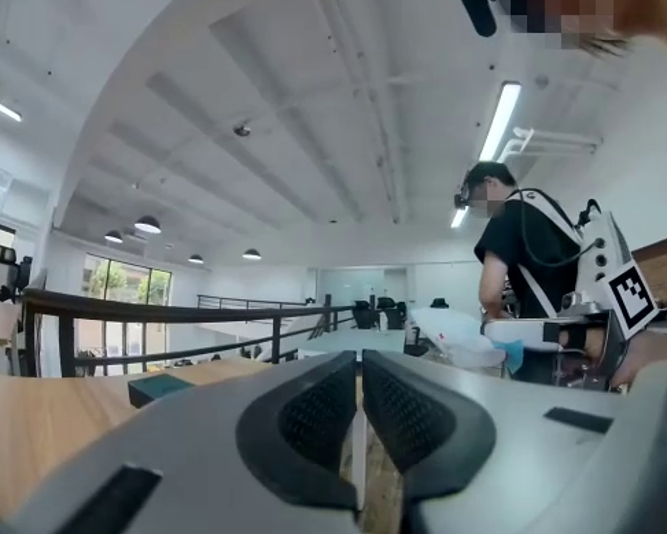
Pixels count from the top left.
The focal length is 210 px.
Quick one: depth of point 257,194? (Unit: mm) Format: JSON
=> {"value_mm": 5343}
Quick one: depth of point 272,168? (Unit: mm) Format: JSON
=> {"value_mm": 4253}
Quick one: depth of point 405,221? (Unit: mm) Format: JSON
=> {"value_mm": 6213}
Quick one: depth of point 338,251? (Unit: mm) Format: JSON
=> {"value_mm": 6886}
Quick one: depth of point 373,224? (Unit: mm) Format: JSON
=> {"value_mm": 6582}
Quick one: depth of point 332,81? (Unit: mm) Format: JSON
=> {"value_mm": 2108}
